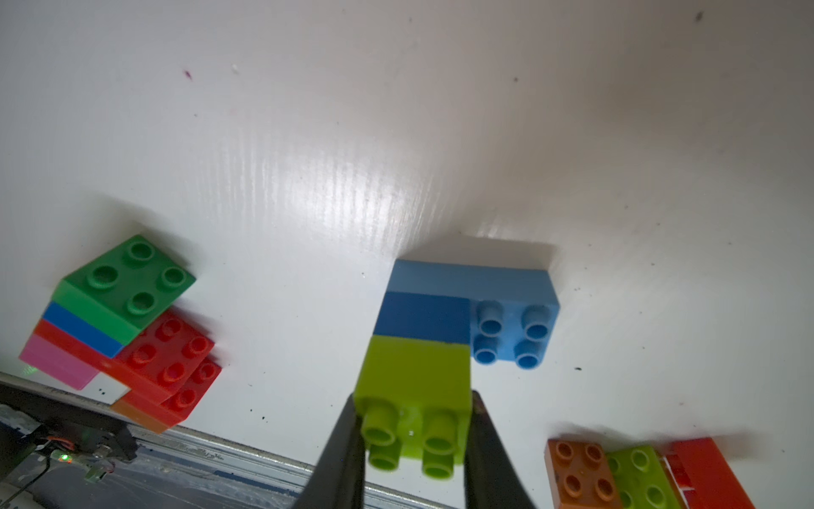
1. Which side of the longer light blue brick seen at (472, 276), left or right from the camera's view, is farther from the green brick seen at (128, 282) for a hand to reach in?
Right.
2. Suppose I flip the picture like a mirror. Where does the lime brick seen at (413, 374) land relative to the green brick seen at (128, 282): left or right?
Left.
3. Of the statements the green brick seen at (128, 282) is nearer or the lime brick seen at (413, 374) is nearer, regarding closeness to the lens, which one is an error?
The green brick is nearer.
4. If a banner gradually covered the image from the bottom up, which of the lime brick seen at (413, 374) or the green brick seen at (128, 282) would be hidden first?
The lime brick.
